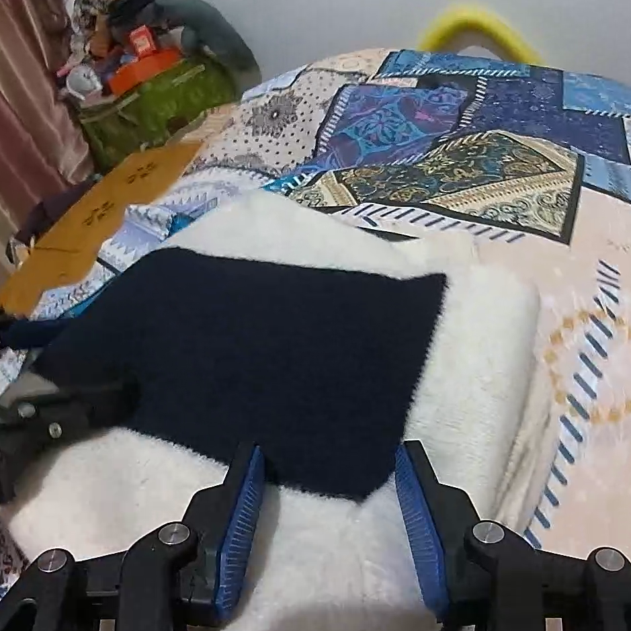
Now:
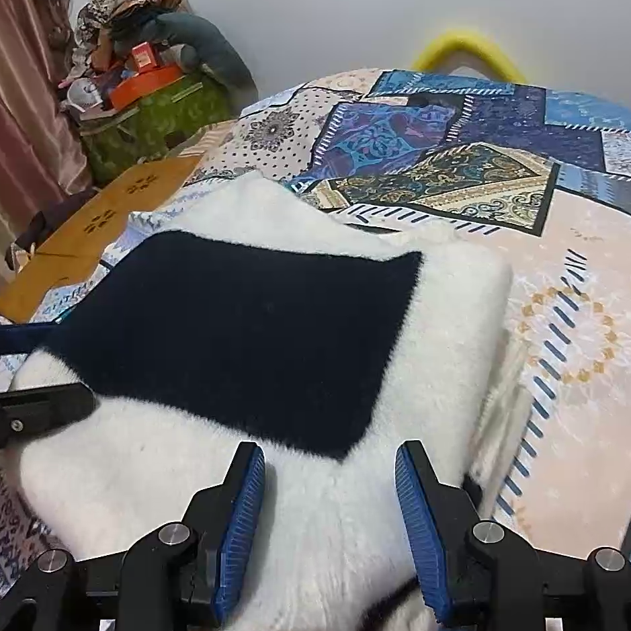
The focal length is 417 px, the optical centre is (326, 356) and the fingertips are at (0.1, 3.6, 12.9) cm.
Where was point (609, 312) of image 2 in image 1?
out of view
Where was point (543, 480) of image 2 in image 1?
[564, 530]
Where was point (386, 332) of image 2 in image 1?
[408, 366]
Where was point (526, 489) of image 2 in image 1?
[545, 541]
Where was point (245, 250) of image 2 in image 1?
[256, 266]
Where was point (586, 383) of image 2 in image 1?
[616, 423]
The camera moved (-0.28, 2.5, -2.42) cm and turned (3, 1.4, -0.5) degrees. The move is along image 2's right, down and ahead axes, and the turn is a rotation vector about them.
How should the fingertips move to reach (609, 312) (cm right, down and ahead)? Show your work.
In image 1: out of view, so can't triangulate
Estimated depth ~ 18.1 cm
Right of the camera ~ 14.8 cm
Down from the camera ~ -2.3 cm
Offset = (right, down, depth) - fingertips = (14.8, -2.3, 18.1) - (0.1, 3.6, 12.9) = (14.7, -5.9, 5.2) cm
Would the fingertips close on that exact spot? no
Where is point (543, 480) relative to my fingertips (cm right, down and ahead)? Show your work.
In image 1: (564, 530)
Lens distortion: too large to triangulate
Estimated depth ~ 16.3 cm
Right of the camera ~ 9.8 cm
Down from the camera ~ 5.6 cm
Offset = (right, down, depth) - fingertips = (9.8, 5.6, 16.3) - (0.1, 3.6, 12.9) = (9.7, 2.0, 3.4) cm
Would the fingertips close on that exact spot? no
